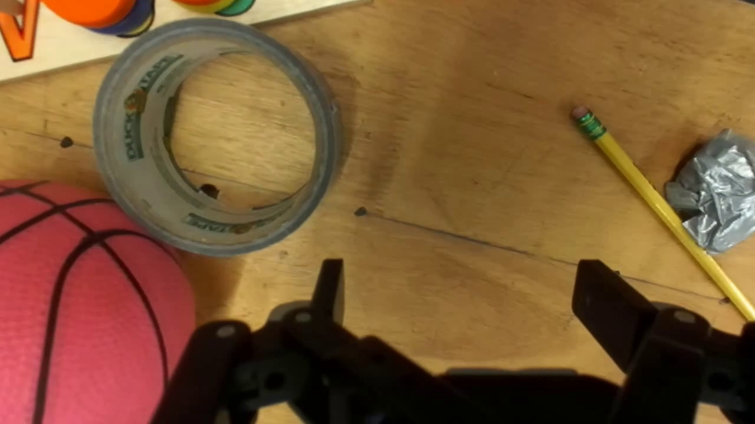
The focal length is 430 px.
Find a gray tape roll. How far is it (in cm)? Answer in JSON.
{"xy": [121, 135], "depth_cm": 16.8}
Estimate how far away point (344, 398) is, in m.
0.094
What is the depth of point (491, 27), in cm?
20.0
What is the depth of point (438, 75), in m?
0.205
